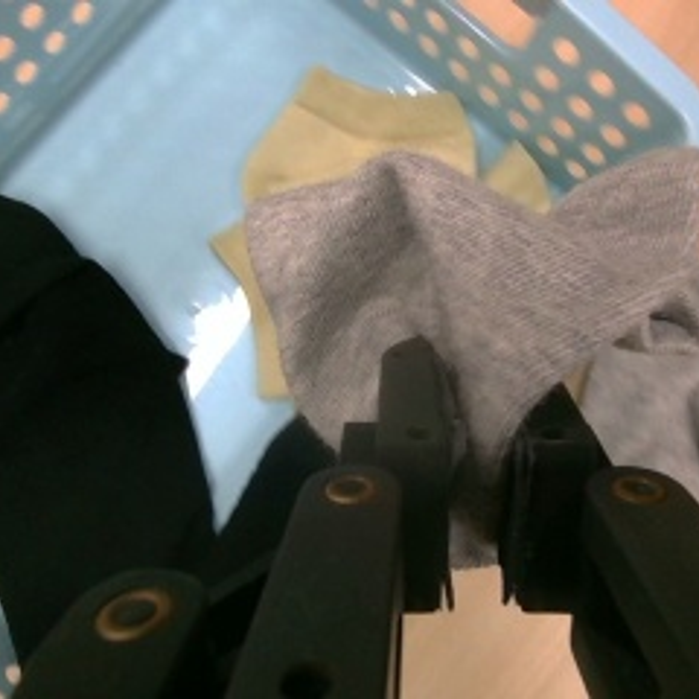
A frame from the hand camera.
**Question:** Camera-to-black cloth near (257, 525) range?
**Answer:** 235 millimetres

